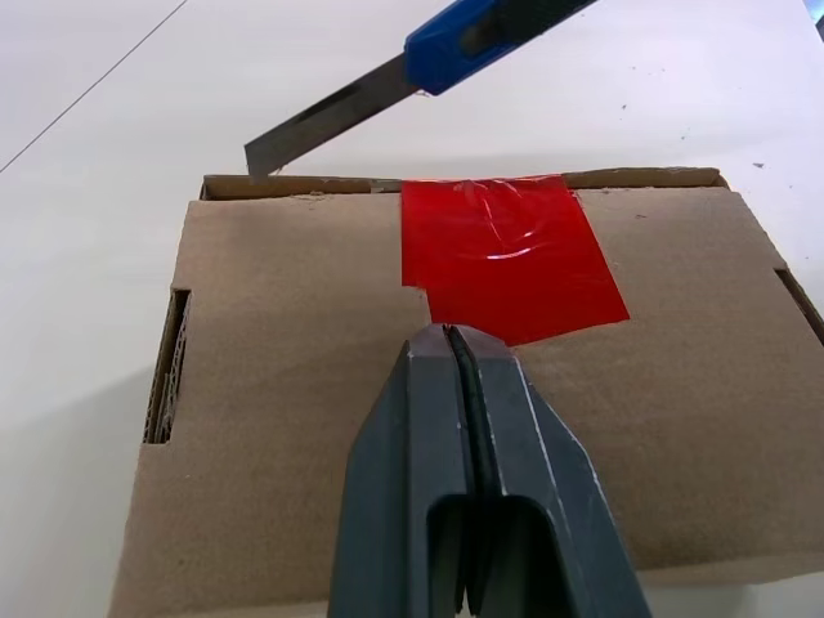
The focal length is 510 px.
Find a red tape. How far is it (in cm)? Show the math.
Position in the image: (505, 256)
Endpoints: (402, 265), (603, 257)
Apparent size = sqrt((603 - 402)**2 + (265 - 257)**2) = 201 px
Physical size ~ 5.1 cm
Distance from the camera = focal length * physical size / apparent size = 510 * 5.1 / 201 = 12.9 cm
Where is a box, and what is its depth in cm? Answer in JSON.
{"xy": [690, 399], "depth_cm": 10.3}
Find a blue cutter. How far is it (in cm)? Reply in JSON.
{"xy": [473, 32], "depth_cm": 11.0}
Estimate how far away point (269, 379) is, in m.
0.101
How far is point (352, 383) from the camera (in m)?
0.102
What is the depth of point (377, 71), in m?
0.120
